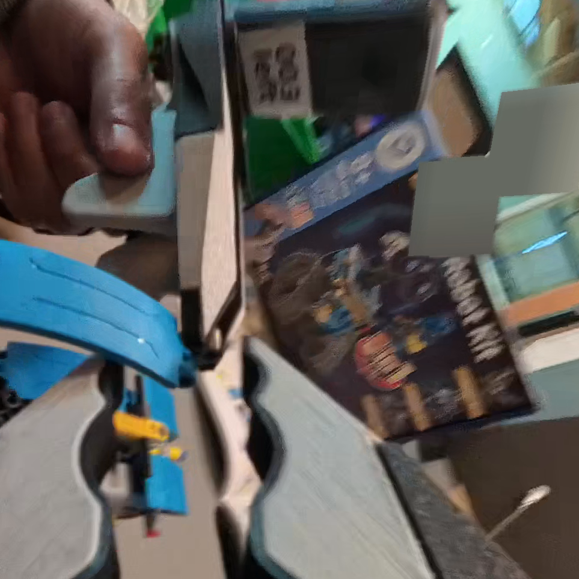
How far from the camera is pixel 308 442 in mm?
92

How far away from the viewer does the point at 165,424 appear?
8.67 inches

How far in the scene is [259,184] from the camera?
2.148 ft

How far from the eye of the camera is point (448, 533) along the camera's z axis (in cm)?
7.6

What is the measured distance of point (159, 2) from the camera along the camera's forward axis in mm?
467

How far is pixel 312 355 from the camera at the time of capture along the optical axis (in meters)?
0.560

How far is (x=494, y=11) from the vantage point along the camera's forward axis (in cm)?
510.3

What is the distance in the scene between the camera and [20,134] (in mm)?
195

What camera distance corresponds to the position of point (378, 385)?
52.2cm
